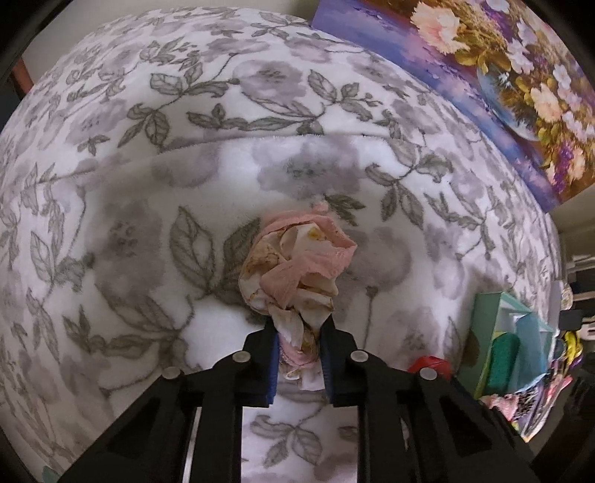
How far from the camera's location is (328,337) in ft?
0.302

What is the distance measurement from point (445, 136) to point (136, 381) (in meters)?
0.355

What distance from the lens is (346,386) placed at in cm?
6.7

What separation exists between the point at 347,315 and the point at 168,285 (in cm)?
10.8

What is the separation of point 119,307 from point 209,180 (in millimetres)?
97

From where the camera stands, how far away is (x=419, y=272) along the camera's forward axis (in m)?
0.151

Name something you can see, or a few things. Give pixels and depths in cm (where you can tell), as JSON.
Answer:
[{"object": "flower painting", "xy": [502, 74]}, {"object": "floral blanket", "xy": [149, 186], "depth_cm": 11.8}, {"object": "pink-and-cream scrunchie", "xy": [298, 271], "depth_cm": 10.4}]

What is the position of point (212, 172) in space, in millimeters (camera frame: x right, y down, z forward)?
(-51, -51, 127)

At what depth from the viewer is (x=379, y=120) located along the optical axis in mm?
170

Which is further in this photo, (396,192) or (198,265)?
(396,192)

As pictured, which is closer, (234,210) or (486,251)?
(234,210)

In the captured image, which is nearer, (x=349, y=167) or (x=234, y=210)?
(x=234, y=210)

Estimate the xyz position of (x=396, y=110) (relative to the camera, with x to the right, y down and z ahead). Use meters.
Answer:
(0.100, -0.145, 0.180)

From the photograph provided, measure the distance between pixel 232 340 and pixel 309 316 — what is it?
49 mm

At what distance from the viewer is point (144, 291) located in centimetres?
11.1

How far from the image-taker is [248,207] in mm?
133

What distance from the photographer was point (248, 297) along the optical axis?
0.110 metres

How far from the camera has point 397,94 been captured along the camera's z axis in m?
0.188
